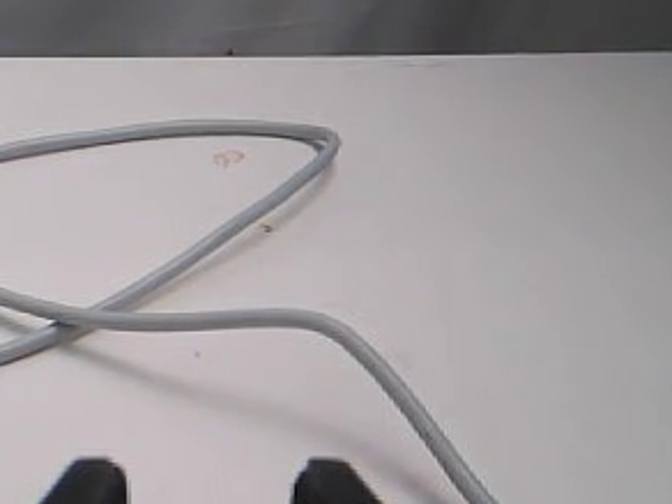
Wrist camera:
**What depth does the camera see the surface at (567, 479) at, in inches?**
15.3 in

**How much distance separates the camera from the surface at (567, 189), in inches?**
22.0 in

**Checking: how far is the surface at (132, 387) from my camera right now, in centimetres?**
40.7 cm

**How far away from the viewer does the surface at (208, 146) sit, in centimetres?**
57.2 cm

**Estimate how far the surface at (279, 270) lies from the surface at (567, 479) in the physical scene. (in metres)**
0.152 m

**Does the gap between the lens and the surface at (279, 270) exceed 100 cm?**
nope

